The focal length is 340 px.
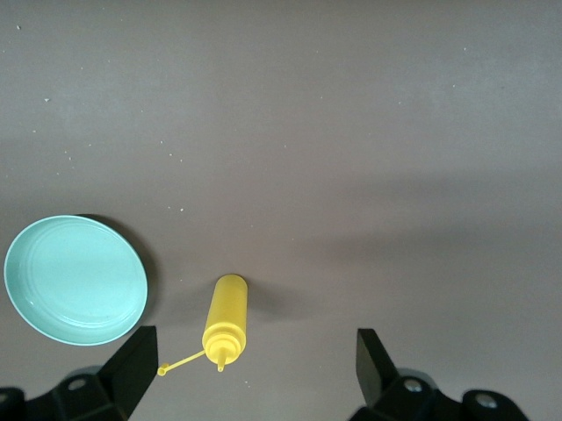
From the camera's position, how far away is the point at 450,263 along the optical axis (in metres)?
0.493

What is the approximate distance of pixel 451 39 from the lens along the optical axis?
42.6 centimetres

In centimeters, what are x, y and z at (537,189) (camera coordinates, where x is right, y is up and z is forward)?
(35.5, 3.2, 46.8)

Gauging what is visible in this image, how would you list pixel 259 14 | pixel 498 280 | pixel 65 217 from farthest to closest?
pixel 498 280 → pixel 65 217 → pixel 259 14

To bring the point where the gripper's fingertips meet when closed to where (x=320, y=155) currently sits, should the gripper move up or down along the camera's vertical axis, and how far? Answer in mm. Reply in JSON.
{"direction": "up", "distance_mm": 135}

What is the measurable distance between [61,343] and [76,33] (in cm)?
45.1

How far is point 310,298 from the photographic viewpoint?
505 mm

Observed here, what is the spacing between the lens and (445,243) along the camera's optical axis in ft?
1.595

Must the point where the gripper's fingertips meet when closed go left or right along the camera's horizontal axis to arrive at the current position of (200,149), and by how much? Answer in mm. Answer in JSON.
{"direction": "left", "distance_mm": 100}

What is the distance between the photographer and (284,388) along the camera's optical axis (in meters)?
0.546

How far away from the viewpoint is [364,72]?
43.4 cm

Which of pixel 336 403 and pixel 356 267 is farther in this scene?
pixel 336 403

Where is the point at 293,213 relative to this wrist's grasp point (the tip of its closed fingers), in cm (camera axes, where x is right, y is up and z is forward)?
(2.5, 5.7, 31.1)

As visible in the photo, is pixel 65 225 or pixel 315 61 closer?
pixel 315 61

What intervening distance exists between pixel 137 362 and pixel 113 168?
0.396 meters

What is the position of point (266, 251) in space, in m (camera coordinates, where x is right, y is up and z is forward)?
(-0.024, -0.056, 0.488)

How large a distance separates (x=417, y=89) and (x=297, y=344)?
404 mm

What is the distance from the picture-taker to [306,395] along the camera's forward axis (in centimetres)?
54.9

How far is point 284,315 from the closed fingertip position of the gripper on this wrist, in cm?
36.2

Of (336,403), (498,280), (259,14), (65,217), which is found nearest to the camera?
(259,14)

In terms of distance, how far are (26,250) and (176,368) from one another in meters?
0.282

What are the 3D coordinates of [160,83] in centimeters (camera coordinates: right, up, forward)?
(-15.9, 16.6, 43.7)

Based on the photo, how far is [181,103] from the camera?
0.442 meters

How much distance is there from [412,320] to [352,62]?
38.1cm

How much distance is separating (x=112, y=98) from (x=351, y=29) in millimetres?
319

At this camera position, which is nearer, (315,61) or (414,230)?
(315,61)

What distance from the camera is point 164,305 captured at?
20.11 inches
